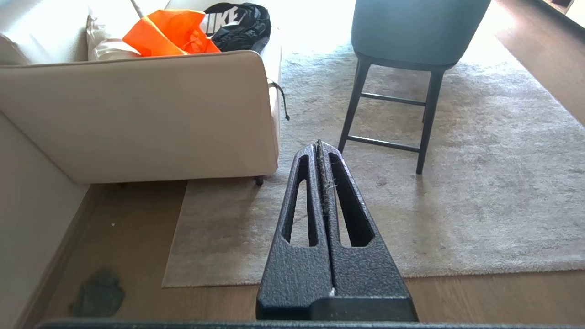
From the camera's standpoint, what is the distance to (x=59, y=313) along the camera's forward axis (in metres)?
1.02

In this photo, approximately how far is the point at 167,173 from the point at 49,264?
52.5cm

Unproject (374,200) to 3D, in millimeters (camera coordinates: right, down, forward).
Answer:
(346, 142, 1258)

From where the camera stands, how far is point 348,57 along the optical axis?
1988 mm

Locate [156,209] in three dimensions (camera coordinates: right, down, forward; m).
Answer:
(-0.605, 0.182, 1.295)

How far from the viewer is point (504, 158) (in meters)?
1.38

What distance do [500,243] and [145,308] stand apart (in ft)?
4.37

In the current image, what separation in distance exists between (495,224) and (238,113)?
108.6 cm

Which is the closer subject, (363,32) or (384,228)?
(363,32)

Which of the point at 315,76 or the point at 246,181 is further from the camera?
the point at 315,76

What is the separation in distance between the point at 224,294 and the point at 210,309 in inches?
2.61

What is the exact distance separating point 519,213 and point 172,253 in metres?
1.41

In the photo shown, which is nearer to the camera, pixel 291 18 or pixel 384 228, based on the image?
pixel 384 228

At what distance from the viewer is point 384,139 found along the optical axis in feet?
4.89

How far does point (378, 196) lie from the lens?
1.27m

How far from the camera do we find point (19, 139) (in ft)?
3.25

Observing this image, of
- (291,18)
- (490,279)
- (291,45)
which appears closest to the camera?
(490,279)

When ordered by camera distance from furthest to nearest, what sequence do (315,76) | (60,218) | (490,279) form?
(315,76), (60,218), (490,279)

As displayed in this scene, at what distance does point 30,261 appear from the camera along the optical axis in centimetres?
101.4

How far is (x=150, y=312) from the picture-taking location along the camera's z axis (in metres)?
1.03

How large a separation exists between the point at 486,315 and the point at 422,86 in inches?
49.73

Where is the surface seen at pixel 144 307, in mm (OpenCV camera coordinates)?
(-525, 494, 1037)

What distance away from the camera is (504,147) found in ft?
4.66
